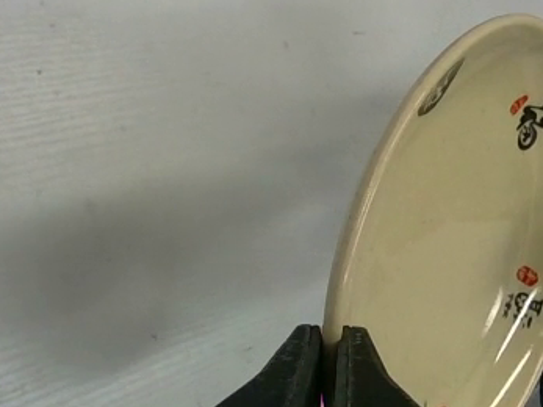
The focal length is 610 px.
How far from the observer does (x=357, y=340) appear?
0.13 meters

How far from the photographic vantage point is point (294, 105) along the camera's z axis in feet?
1.14

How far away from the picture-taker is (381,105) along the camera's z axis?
1.295ft

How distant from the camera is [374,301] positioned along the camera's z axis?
16.3 centimetres

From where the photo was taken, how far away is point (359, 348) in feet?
0.40

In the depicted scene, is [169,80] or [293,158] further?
[293,158]

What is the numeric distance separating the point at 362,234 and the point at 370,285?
0.04 meters

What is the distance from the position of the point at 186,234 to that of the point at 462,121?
160mm

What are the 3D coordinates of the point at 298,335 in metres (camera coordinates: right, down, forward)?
(0.006, 0.029, 0.132)

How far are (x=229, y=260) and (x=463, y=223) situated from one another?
148 mm

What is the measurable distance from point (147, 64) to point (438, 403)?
19.6cm

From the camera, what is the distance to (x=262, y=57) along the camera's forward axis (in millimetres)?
335

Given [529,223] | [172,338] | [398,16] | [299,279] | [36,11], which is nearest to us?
[529,223]

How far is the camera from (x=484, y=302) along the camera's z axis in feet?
0.69

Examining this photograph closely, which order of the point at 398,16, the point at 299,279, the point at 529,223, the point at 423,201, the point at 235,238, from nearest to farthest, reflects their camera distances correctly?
the point at 423,201, the point at 529,223, the point at 235,238, the point at 299,279, the point at 398,16

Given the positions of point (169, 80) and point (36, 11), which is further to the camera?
point (169, 80)

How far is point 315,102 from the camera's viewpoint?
1.174 feet

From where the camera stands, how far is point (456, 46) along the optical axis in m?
0.14

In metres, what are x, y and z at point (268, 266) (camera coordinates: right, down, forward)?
(-0.001, 0.034, 0.329)

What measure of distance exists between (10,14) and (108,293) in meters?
0.12

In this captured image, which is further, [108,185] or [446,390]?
[108,185]

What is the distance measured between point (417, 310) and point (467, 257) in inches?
1.22

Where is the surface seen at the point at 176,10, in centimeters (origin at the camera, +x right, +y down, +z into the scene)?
(-4.3, -8.9, 30.4)
